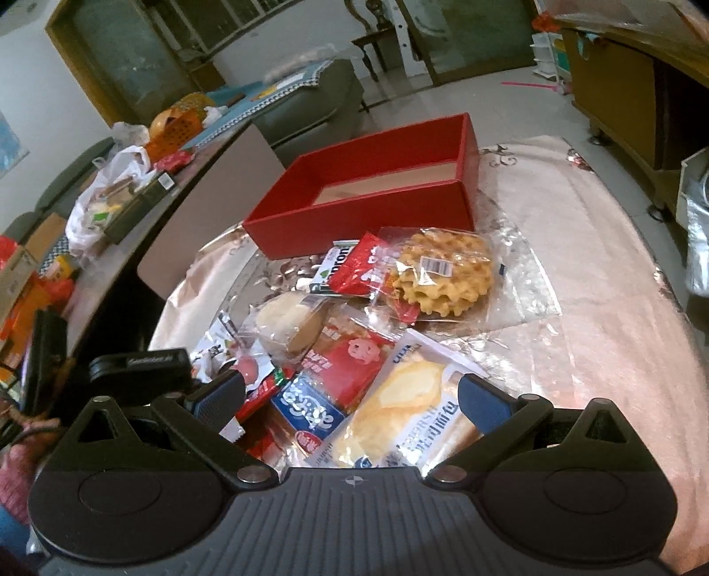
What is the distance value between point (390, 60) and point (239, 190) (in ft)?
8.05

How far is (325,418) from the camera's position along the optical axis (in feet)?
0.81

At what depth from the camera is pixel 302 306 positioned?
0.976 ft

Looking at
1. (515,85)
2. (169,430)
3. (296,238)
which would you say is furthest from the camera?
(515,85)

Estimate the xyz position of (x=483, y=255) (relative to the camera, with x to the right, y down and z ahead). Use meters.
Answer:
(0.107, -0.037, 0.257)

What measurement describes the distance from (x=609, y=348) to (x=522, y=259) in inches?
4.55

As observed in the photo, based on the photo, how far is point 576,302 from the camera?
0.22m

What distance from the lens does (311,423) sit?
24.7 cm

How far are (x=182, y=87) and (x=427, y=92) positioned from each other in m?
1.61

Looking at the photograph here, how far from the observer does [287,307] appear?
29.6cm

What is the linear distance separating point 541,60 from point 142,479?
1808mm

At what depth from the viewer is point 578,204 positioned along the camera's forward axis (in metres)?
0.28

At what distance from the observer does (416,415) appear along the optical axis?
0.21m

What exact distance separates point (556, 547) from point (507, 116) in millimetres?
1321

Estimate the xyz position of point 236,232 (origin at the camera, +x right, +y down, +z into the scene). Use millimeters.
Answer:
(-203, -118, 540)

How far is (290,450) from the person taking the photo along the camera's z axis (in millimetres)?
255

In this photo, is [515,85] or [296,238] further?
[515,85]

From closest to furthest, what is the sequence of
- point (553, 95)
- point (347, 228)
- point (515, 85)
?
point (347, 228), point (553, 95), point (515, 85)

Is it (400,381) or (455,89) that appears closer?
(400,381)

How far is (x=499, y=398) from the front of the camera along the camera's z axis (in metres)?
0.10

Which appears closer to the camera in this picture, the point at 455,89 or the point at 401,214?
the point at 401,214

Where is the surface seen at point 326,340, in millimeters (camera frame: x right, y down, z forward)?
(-23, 34, 279)
